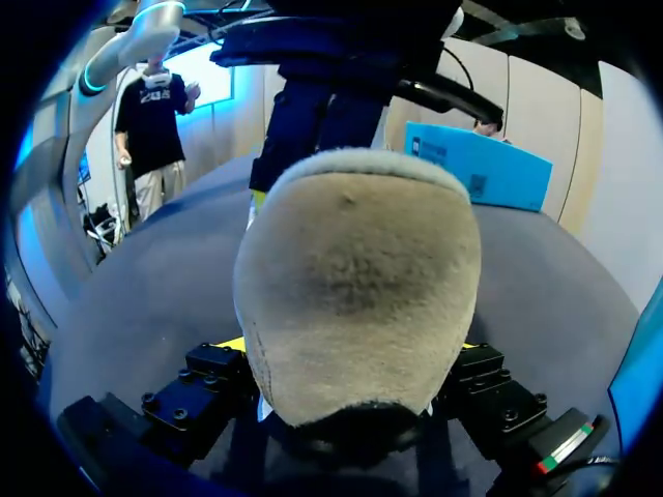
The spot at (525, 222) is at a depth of 332 millimetres.
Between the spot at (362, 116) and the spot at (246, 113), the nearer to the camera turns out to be the spot at (362, 116).
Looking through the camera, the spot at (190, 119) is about 1300 millimetres away.
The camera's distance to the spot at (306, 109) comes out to 69 millimetres.
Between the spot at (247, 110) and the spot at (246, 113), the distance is 31 millimetres.
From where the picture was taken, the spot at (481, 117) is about 67 millimetres away.
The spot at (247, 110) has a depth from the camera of 1466 millimetres.
